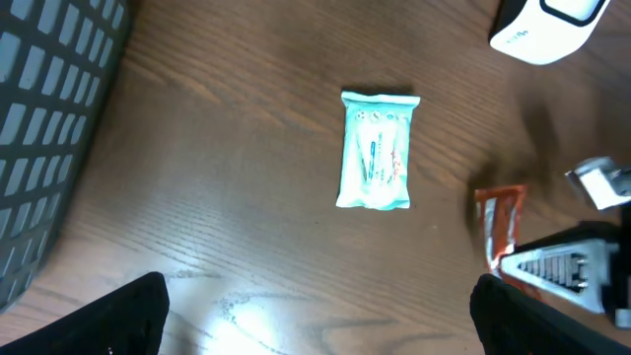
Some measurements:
Q1. By how much, and which way, is the packet off to the side of the gripper in centimetres?
A1. right by 19.0

Q2. In tool terms, how much left/right and up/down until the tool tip points at the scanner in centimetres?
A2. right by 25.2; up by 7.1

Q3. Along the gripper's pointing direction, how far is the fingertip plane from the scanner in centimetres? Leave out the unit.
A3. 31.5

Q4. What's the approach distance from the fingertips to the packet in centimetres? Leave out the unit.
A4. 20.6

